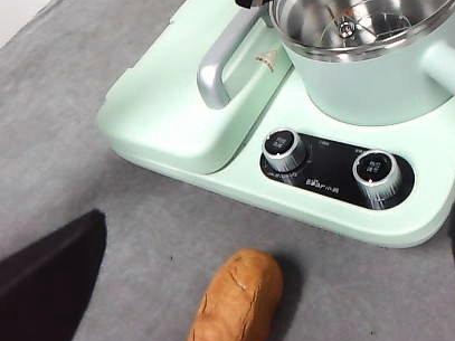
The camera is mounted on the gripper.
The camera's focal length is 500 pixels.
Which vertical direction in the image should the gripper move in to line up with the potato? down
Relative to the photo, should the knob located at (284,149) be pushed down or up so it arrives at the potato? down
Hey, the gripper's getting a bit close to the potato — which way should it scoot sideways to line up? left
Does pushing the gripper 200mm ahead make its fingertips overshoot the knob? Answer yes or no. no
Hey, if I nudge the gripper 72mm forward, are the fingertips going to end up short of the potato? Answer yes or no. yes
